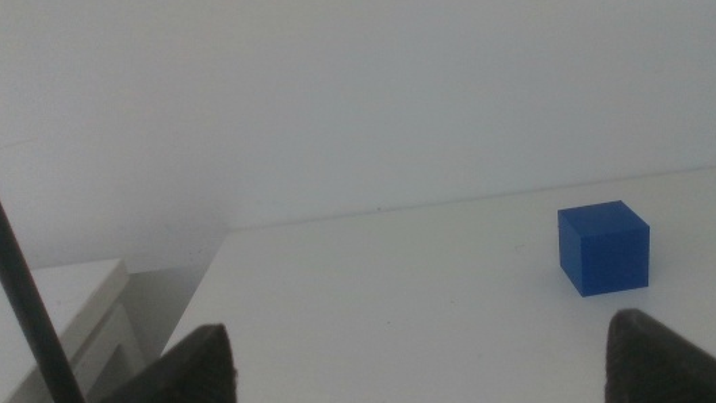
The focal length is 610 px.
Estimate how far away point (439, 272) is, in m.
0.502
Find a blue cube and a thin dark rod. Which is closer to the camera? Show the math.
Blue cube: at (605, 248), depth ≈ 42.4 cm
Thin dark rod: at (22, 287), depth ≈ 38.3 cm
Comparison: 38.3 < 42.4
Closer: thin dark rod
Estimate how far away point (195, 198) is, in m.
0.618
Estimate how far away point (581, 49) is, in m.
0.577
